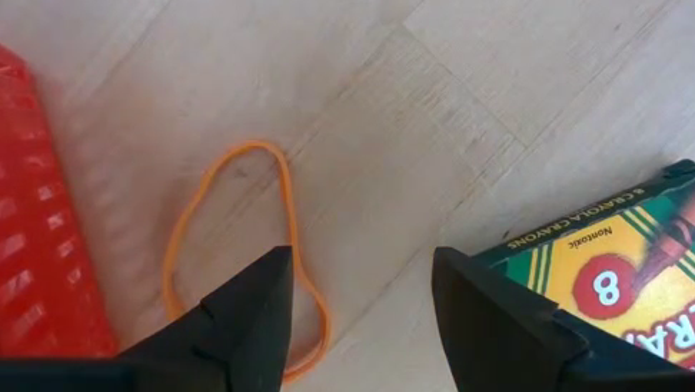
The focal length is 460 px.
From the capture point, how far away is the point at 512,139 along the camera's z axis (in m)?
0.125

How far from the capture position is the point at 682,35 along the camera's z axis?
124mm

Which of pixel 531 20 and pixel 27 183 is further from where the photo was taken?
pixel 531 20

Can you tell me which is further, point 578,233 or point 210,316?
point 578,233

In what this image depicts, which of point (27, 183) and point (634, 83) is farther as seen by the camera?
point (634, 83)

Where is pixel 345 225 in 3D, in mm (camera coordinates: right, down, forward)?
(-1, 8, 126)

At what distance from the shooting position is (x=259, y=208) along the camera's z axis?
0.123 m

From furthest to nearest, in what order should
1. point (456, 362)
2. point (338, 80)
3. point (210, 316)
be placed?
point (338, 80), point (456, 362), point (210, 316)

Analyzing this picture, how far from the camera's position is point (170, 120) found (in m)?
0.116

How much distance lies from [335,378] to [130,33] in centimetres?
10.8

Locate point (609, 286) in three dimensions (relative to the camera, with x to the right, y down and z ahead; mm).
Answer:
(68, 24, 125)

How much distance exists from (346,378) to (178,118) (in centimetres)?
8.6

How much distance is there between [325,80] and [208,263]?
0.058 metres

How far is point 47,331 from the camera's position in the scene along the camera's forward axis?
0.298 feet

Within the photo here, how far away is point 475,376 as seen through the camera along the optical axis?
8.5 cm

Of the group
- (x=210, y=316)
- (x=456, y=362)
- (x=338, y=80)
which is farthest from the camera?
(x=338, y=80)

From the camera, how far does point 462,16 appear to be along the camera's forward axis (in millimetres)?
118

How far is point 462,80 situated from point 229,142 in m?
0.063

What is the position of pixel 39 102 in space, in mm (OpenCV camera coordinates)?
(-79, -24, 112)

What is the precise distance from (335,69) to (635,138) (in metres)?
0.083

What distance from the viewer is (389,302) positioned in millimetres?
131

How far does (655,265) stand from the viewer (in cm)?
12.5

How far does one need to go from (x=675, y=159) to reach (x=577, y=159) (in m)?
0.028
